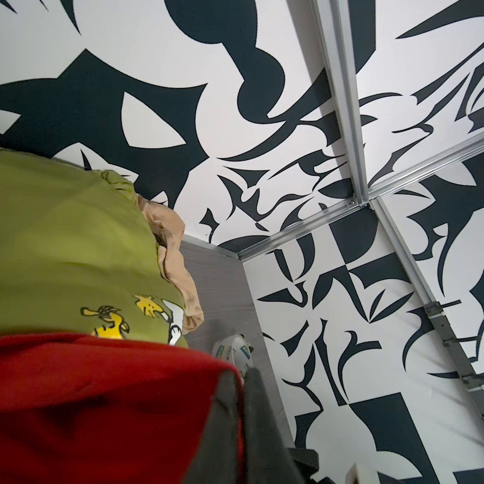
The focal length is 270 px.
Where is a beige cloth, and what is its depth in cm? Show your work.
Location: (167, 226)
Endpoints: (157, 203), (199, 324)
Size in the image = sqrt((199 - 157)^2 + (324 - 203)^2) = 128 px
True size: about 22.4 cm
Depth = focal length * true size / size in the image = 270 * 22.4 / 128 = 47.2 cm
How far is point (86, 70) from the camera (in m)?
0.289
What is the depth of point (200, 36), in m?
0.296
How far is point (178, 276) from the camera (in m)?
0.438
